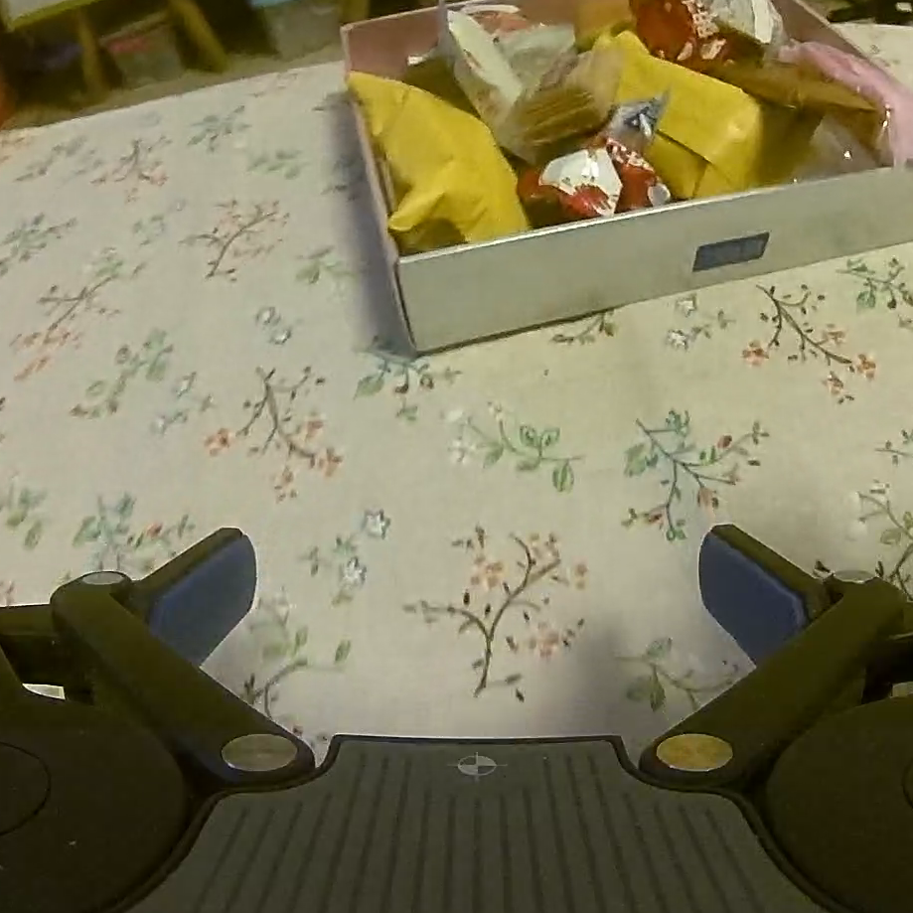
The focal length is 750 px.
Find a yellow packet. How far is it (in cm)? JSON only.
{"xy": [453, 180], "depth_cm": 25.9}
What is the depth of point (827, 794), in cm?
5.1
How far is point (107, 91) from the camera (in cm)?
108.1
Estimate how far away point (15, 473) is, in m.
0.262
